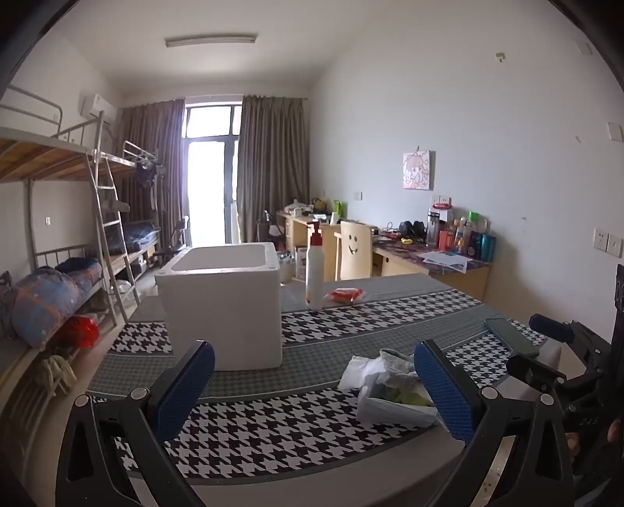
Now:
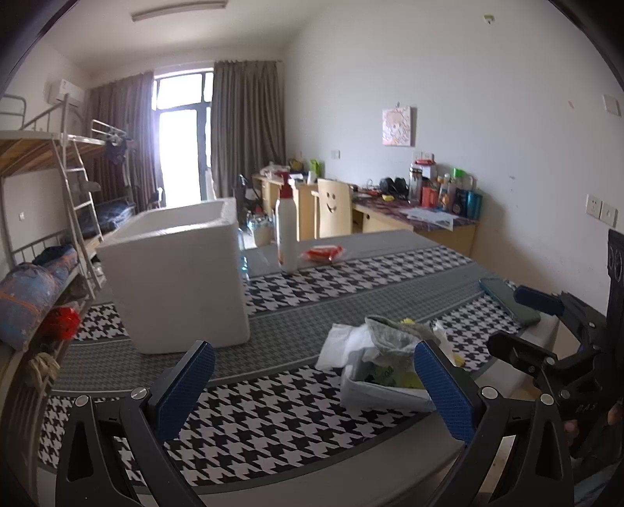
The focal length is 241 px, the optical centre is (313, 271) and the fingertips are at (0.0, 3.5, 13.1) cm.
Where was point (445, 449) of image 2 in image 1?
[445, 455]
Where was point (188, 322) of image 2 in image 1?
[231, 346]
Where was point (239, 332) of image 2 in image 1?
[274, 359]
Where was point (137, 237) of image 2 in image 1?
[194, 272]
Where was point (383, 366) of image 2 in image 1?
[392, 387]
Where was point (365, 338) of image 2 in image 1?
[379, 366]
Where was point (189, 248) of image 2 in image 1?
[241, 286]
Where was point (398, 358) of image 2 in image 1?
[404, 380]
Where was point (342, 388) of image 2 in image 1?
[358, 405]
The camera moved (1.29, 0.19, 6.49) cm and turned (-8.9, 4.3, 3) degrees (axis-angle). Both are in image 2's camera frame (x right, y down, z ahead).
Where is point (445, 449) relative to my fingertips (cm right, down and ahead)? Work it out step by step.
Match in image 1: (445, 455)
Lens distortion: too large to triangulate
Depth ≈ 15.5 cm
Right of the camera ≈ 12.4 cm
Down from the camera ≈ 16.8 cm
Offset = (right, down, depth) - fingertips = (12.4, 16.8, 15.5) - (0.0, 3.5, 13.1) = (12.4, 13.3, 2.4) cm
Would the fingertips close on that exact spot? no
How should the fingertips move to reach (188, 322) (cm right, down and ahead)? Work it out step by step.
Match in image 1: (231, 346)
Lens distortion: too large to triangulate
Depth ≈ 25.5 cm
Right of the camera ≈ -14.9 cm
Down from the camera ≈ 6.0 cm
Offset = (right, down, depth) - fingertips = (-14.9, 6.0, 25.5) - (0.0, 3.5, 13.1) = (-14.9, 2.5, 12.4) cm
Would the fingertips close on that exact spot? no
